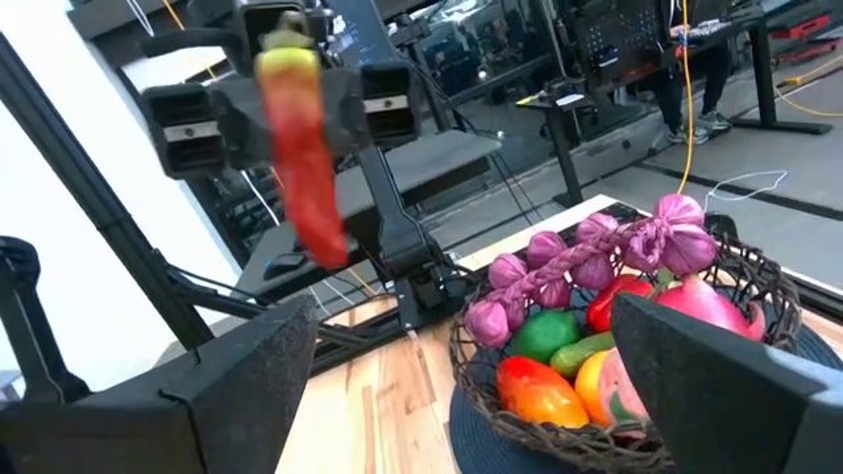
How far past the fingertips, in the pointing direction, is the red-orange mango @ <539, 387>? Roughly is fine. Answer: 22 cm.
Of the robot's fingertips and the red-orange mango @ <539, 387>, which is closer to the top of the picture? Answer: The robot's fingertips.
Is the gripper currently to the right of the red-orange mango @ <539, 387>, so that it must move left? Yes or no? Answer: No.
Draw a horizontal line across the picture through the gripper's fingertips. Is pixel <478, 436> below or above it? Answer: Below.
